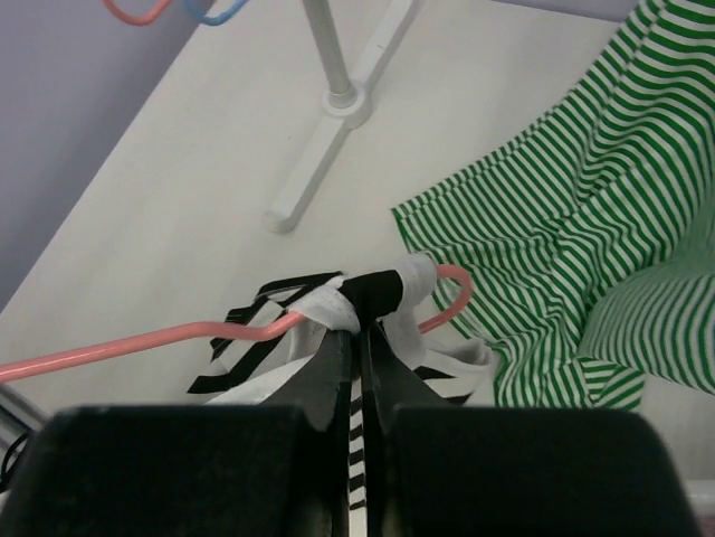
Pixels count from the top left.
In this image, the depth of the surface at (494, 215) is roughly 0.463 meters.
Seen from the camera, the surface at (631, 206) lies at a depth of 0.379 meters.
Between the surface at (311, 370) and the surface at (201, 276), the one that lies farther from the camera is the surface at (201, 276).
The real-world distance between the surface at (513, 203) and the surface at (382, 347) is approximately 0.390 meters.
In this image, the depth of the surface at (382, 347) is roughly 0.115 meters.
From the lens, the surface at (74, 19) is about 0.549 meters away.
